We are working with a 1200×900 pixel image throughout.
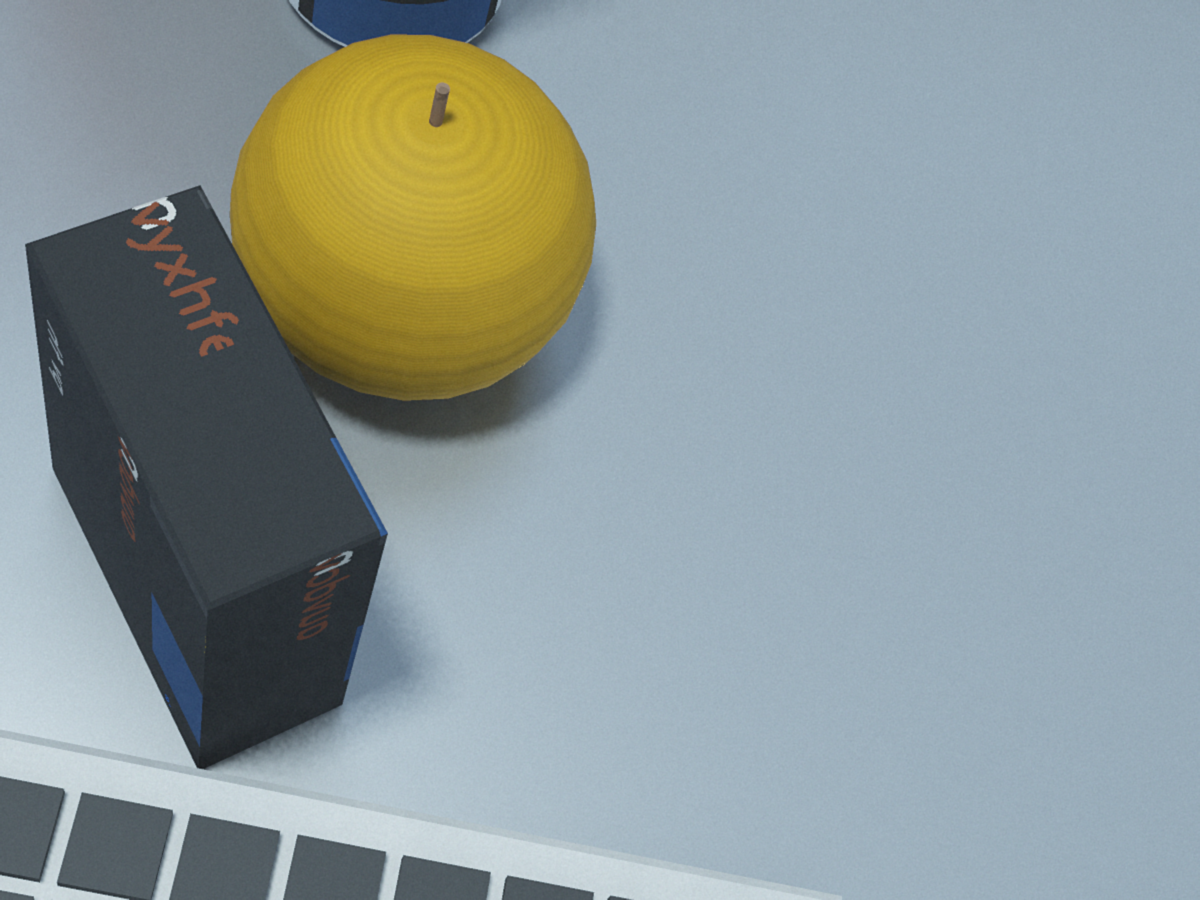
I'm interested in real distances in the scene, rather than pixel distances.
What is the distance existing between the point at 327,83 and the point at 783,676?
14.8 centimetres

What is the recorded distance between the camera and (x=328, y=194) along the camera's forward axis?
34.1 centimetres

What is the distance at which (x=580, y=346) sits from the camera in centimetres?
40.8

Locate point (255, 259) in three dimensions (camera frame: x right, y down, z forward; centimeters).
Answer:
(-6.5, -3.6, 35.3)

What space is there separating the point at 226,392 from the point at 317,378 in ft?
0.33

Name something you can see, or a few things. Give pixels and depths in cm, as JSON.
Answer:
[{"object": "box", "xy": [202, 472], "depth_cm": 28.5}]

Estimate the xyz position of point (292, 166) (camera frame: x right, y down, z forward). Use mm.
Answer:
(-56, -52, 345)

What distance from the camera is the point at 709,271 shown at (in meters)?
0.42

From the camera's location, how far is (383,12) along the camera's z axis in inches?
16.18

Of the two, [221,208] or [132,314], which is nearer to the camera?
[132,314]

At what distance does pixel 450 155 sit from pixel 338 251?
0.03 m

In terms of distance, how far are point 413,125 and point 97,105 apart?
3.98 inches

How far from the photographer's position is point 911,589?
15.68 inches

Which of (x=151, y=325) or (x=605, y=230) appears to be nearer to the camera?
(x=151, y=325)

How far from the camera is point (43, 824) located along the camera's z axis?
1.065 feet

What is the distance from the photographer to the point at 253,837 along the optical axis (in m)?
0.33

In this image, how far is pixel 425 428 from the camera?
0.39 meters

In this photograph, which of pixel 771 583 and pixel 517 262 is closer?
pixel 517 262
